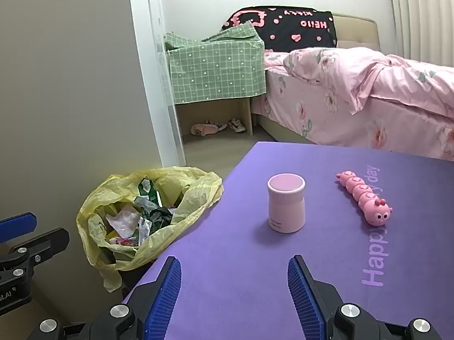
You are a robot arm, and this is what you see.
Is the pink caterpillar toy lost if only the right half of the frame is kept?
Answer:
No.
With col = int(2 * x / width), which index would the pink caterpillar toy get, column 1 or column 0?
Answer:
Column 1.
